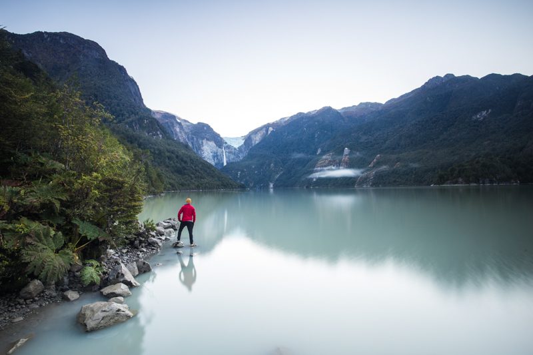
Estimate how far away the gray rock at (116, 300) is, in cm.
630.9
